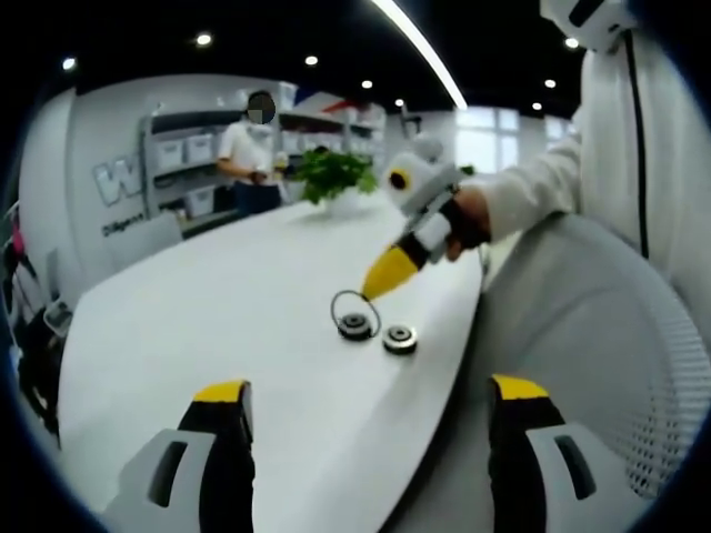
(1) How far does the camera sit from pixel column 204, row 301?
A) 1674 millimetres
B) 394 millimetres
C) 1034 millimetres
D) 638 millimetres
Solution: B) 394 millimetres
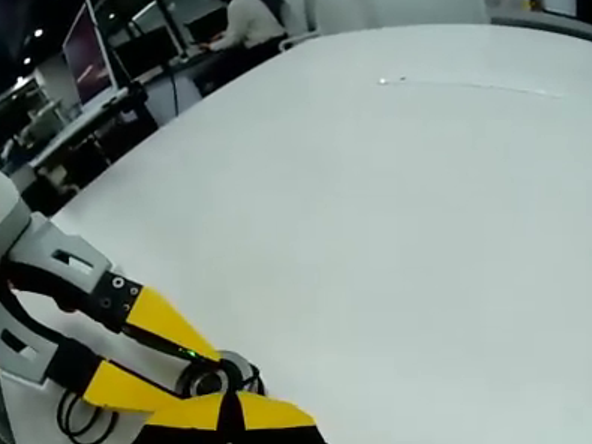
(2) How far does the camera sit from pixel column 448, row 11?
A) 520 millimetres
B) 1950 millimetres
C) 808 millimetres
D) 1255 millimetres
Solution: C) 808 millimetres
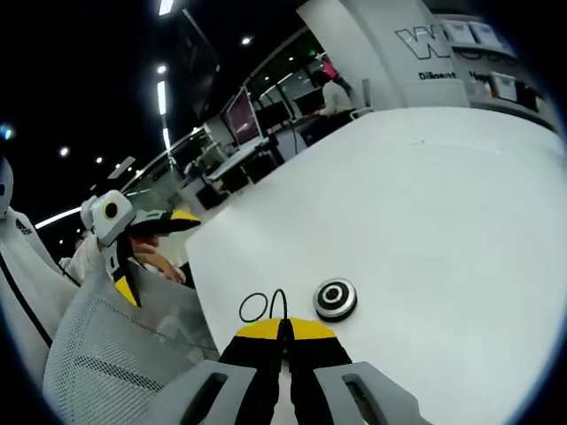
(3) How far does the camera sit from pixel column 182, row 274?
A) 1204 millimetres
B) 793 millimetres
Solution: B) 793 millimetres
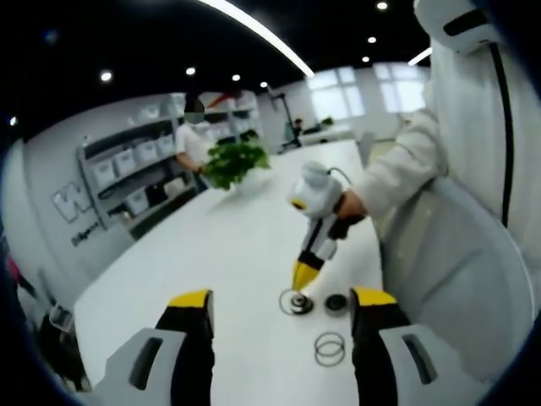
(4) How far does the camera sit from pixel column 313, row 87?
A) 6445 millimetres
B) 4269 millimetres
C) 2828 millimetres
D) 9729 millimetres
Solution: B) 4269 millimetres
